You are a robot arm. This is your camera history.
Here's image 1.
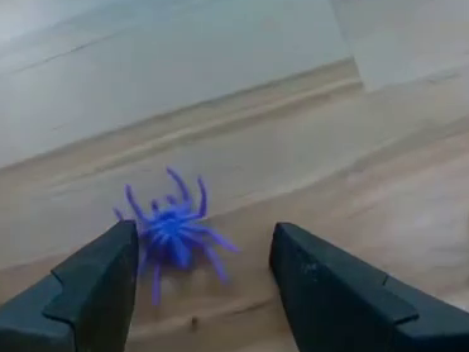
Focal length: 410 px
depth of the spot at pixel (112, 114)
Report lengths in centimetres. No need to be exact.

~12cm.

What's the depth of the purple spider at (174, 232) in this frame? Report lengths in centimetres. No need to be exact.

~11cm.

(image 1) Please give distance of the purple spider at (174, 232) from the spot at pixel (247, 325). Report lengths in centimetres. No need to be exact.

~3cm.

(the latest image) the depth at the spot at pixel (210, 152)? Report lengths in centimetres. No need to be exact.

~12cm.

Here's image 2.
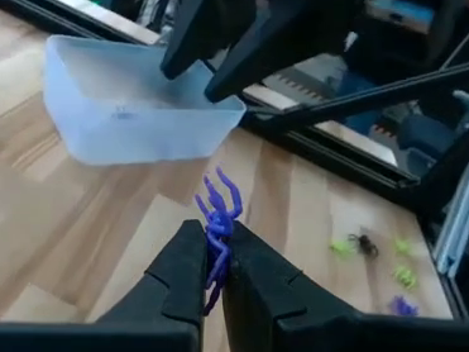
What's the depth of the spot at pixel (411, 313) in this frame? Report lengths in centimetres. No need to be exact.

~41cm.

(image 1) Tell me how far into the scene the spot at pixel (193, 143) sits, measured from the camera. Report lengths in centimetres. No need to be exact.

~12cm.

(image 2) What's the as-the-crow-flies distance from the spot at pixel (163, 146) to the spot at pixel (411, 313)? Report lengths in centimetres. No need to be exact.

~28cm.

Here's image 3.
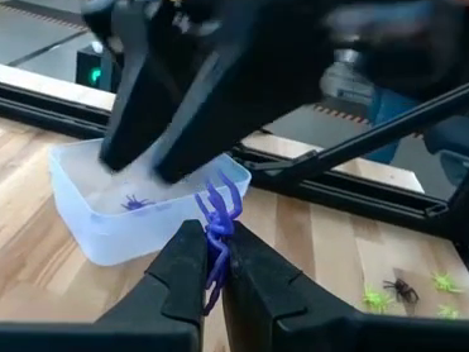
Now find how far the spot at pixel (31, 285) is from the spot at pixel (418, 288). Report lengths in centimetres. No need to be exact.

~39cm.

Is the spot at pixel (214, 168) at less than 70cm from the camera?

Yes.

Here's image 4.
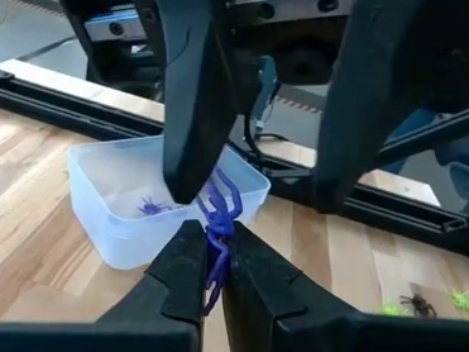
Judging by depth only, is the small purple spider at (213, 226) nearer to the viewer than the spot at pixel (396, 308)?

Yes.

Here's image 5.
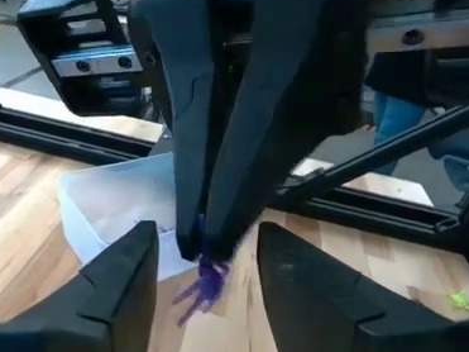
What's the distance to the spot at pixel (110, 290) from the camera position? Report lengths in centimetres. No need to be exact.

~7cm.

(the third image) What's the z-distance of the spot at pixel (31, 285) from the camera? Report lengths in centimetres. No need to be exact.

~33cm.

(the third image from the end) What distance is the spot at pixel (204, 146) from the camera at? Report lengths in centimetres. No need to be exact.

~17cm.

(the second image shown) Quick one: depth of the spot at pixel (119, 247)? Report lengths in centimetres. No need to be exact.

~31cm.

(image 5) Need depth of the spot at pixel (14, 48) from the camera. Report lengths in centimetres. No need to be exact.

~369cm.

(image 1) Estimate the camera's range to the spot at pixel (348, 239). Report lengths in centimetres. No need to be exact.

~11cm.

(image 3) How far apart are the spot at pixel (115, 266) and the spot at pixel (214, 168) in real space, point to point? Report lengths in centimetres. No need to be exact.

~17cm.

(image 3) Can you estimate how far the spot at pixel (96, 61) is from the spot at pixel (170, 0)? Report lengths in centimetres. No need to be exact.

~205cm.

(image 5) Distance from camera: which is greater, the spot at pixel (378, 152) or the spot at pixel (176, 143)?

The spot at pixel (378, 152).

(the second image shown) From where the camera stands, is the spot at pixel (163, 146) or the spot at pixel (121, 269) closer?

The spot at pixel (121, 269).

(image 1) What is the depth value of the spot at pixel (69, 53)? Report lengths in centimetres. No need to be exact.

~12cm.

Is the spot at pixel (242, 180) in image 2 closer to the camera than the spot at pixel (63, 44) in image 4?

Yes.

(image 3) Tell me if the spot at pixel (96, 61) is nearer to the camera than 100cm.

No.

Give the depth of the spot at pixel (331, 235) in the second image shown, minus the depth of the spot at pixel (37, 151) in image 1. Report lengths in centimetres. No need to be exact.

34cm.

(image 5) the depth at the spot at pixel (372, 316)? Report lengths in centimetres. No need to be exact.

~7cm.

